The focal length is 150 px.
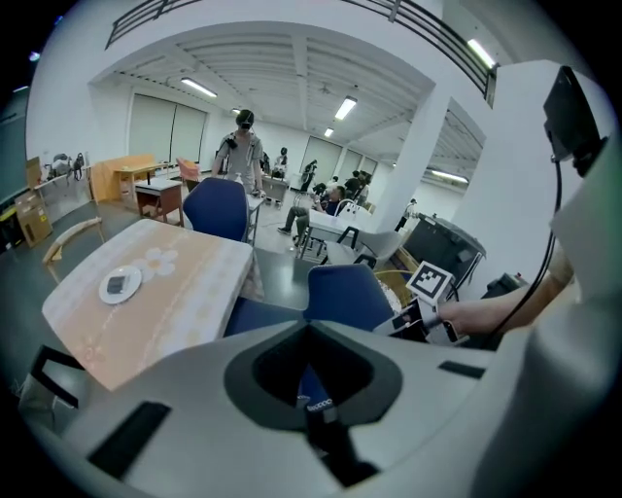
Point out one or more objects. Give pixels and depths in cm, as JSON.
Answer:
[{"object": "pillar", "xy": [417, 175], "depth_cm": 116.2}]

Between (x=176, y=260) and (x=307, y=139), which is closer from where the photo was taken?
(x=176, y=260)

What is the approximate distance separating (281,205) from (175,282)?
3862 mm

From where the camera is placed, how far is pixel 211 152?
14.974 ft

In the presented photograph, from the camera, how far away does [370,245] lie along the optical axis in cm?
126.2

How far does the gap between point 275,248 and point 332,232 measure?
1.030m

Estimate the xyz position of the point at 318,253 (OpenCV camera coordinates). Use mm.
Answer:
(129, 63, 1870)

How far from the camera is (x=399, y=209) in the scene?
1350 mm

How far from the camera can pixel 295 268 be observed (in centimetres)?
157.3

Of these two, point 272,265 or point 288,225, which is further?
point 288,225

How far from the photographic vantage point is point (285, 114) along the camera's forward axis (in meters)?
3.703

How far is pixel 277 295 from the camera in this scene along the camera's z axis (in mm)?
1214

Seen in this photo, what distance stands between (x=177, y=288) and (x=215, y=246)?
233 millimetres

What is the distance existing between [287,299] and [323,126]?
5296 millimetres

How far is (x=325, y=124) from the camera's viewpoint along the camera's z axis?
3844mm

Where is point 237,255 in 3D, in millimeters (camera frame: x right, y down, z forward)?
(-273, 27, 533)

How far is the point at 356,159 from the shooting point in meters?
4.905

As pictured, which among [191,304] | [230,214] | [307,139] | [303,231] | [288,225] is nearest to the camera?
[191,304]
